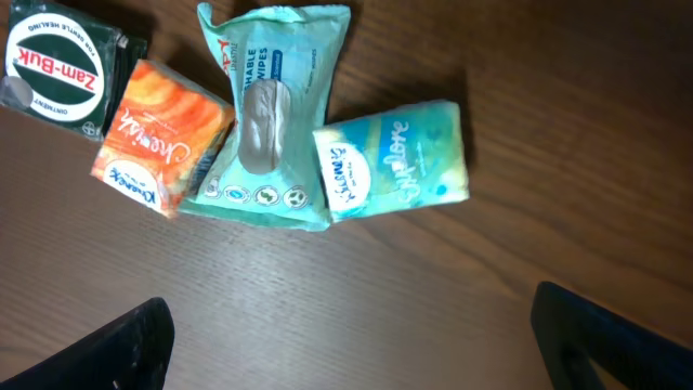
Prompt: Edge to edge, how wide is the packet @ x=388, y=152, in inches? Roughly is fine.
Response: A gripper closing on the packet @ x=388, y=152 needs an opening of about 2 in.

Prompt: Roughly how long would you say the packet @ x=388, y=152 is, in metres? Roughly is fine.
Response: The overall length of the packet @ x=388, y=152 works out to 0.07 m.

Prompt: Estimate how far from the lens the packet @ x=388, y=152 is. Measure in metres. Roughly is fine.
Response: Looking through the camera, the packet @ x=388, y=152 is about 0.18 m away.

